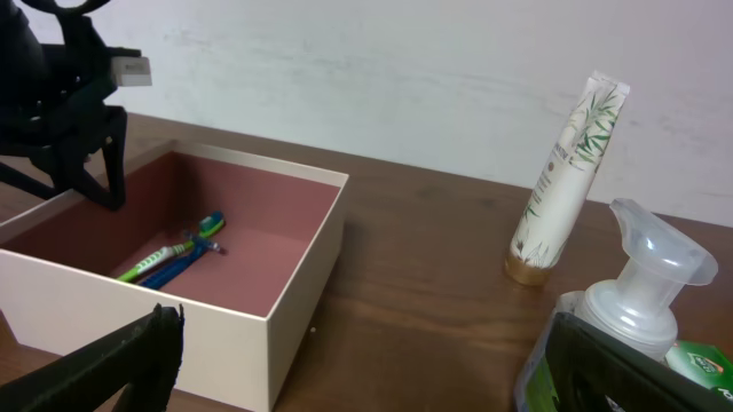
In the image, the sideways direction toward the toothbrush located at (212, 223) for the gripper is left.
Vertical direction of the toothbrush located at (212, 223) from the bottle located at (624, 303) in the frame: up
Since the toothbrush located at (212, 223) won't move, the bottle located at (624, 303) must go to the left in the image to meet it.
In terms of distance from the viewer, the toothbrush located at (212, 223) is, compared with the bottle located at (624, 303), farther.
